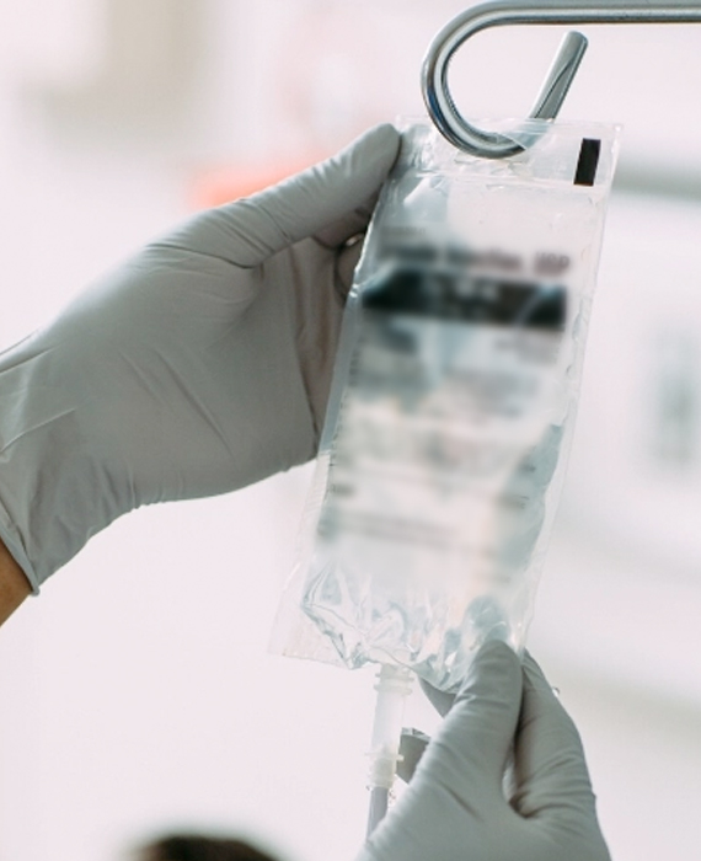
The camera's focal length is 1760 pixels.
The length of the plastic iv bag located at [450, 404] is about 18.7 cm.
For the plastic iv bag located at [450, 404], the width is 8.0 cm.
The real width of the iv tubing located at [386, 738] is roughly 0.9 cm.
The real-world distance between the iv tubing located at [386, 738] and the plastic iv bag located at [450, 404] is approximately 11.4 cm.
